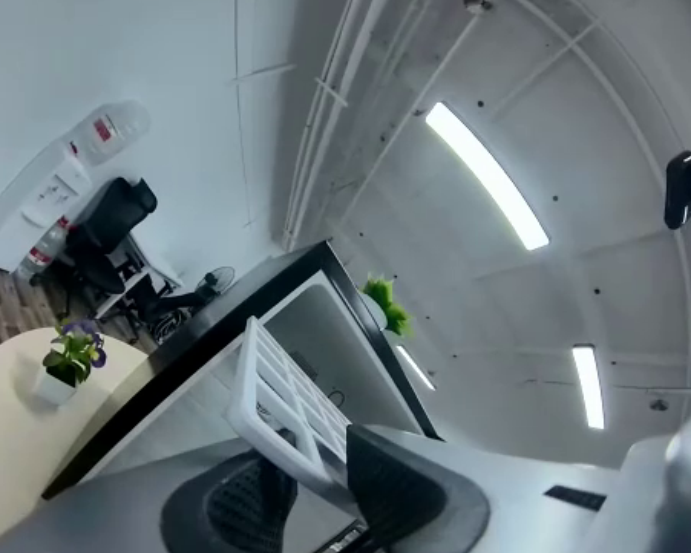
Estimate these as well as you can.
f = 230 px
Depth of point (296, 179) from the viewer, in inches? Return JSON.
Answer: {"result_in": 118.5}
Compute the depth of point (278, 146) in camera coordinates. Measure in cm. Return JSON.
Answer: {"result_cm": 261.1}
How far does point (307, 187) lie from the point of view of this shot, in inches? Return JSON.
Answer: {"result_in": 117.8}
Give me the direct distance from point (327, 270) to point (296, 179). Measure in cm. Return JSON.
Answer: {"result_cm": 312.8}
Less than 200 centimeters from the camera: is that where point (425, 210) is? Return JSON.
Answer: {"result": false}
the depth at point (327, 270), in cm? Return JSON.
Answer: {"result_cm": 23.0}
